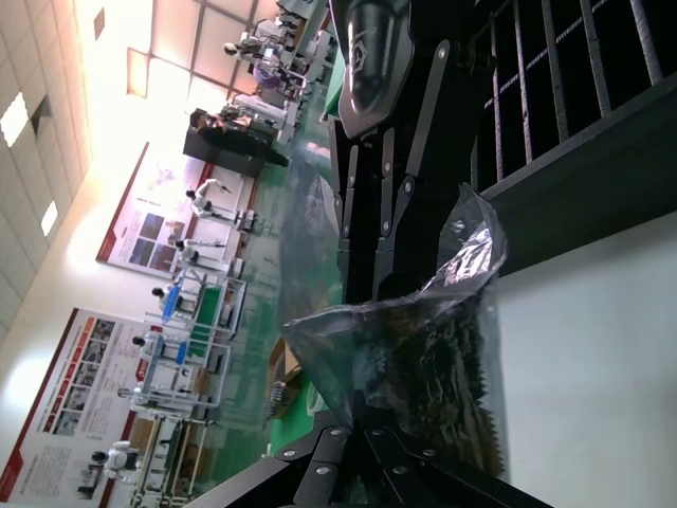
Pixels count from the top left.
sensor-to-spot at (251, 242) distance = 7.83 metres
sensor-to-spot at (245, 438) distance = 4.46 metres
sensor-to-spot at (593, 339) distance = 0.42 metres
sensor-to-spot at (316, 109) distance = 5.91 metres
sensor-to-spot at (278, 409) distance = 1.26 metres
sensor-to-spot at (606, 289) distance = 0.43 metres
